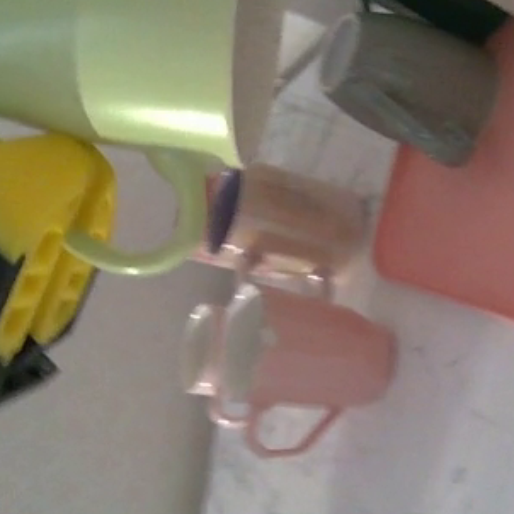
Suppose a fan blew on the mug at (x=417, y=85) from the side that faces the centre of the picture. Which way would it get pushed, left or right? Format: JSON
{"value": "right"}
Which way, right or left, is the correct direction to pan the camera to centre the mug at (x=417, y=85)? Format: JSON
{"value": "right"}
